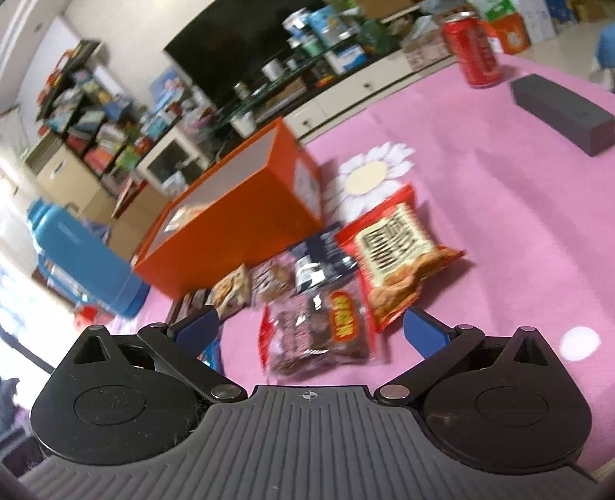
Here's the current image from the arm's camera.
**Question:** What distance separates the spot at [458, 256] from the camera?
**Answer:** roughly 7.3 inches

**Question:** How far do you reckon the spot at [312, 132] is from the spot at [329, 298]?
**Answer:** roughly 59.5 inches

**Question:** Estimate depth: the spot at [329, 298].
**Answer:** roughly 9.0 inches

